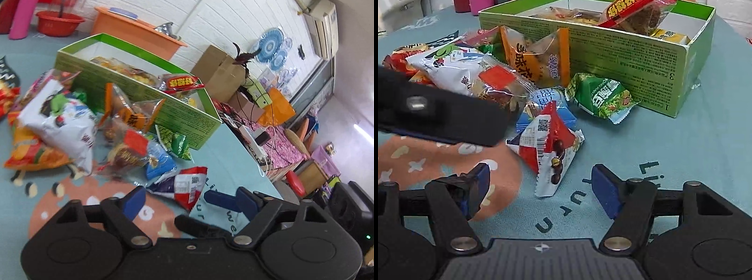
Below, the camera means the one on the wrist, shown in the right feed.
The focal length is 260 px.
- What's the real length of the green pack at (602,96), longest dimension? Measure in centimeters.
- 5 centimeters
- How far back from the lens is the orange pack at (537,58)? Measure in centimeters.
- 23 centimeters
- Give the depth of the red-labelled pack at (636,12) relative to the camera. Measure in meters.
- 0.24 meters
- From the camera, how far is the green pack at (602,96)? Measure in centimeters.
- 21 centimeters
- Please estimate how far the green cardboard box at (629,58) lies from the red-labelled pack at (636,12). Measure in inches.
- 2 inches
